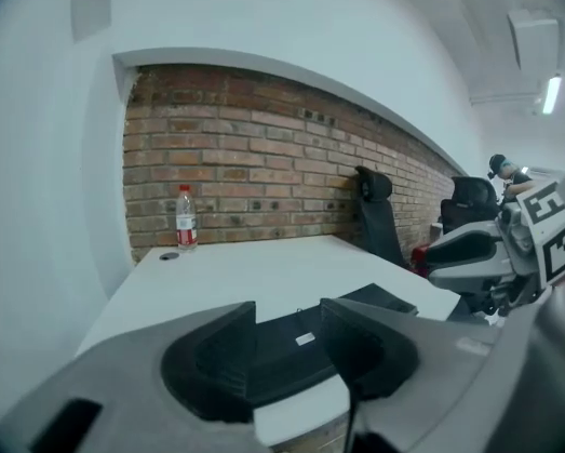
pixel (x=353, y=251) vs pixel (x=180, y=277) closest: Pixel (x=180, y=277).
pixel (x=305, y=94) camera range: 596 mm.
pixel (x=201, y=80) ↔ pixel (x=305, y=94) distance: 428 mm.
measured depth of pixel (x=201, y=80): 443 mm.
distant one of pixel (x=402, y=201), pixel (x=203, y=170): Pixel (x=402, y=201).
